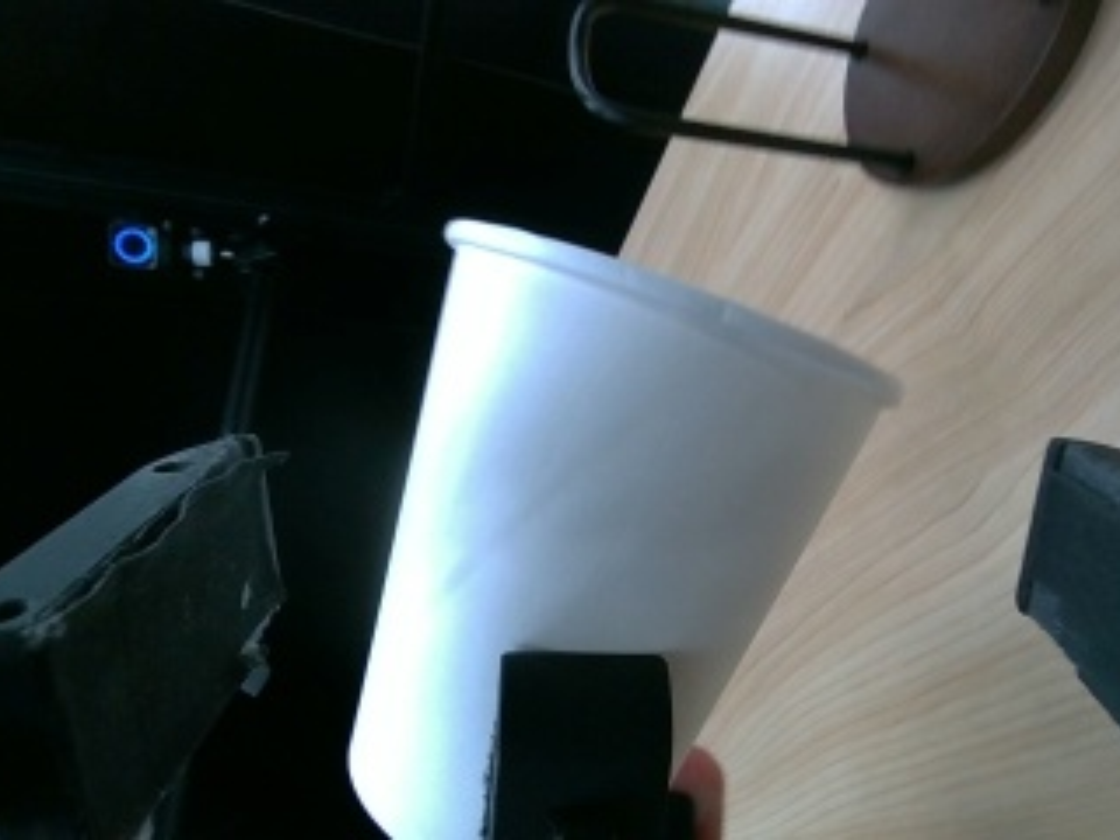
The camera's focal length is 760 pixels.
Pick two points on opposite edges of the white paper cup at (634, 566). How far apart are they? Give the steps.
Actual size ≈ 6.0 cm
Opposite edges: (399, 523), (774, 592)
Apparent size = √((774 - 399)² + (592 - 523)²) = 381 px
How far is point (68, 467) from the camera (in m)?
1.336
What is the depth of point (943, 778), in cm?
24.5
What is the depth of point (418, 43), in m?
1.215
